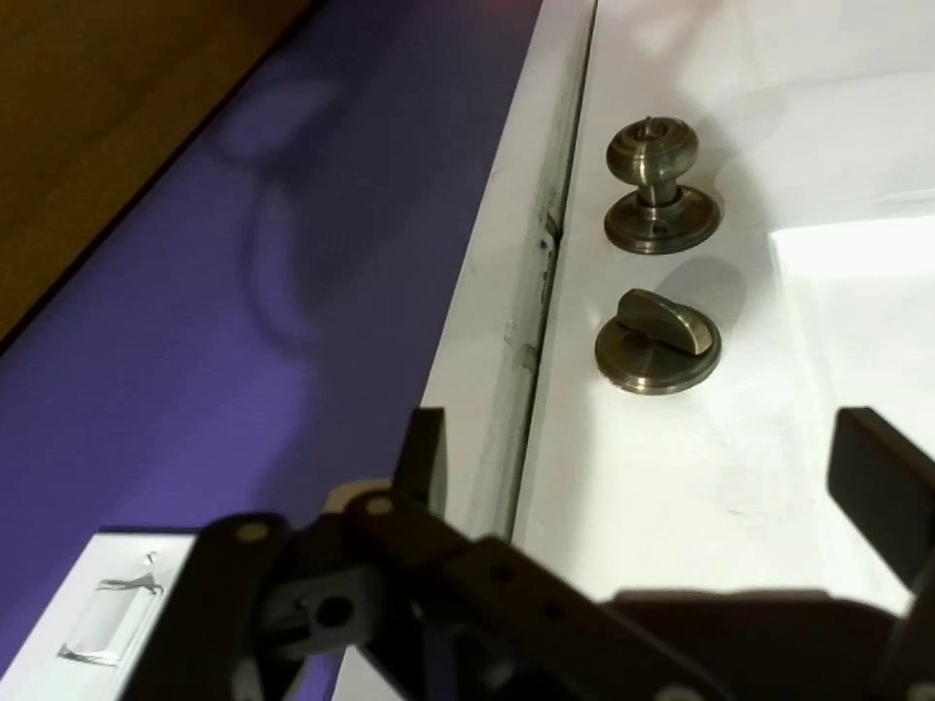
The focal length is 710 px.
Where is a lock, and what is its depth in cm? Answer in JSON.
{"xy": [658, 346], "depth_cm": 35.0}
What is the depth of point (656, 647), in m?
0.076
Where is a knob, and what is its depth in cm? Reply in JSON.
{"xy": [654, 180], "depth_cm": 39.9}
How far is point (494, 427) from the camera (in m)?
0.325
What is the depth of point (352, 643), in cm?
11.7
